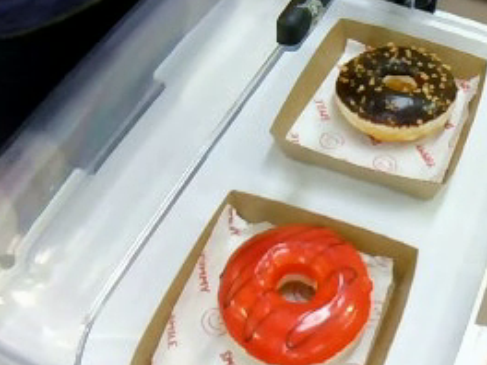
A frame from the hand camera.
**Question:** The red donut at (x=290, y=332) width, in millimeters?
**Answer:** 89 millimeters.

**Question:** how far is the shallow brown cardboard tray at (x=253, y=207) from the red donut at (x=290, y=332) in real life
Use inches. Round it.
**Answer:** 4 inches.

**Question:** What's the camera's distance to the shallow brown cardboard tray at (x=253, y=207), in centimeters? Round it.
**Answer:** 43 centimeters.

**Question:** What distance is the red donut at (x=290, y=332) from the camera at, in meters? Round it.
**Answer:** 0.37 meters.

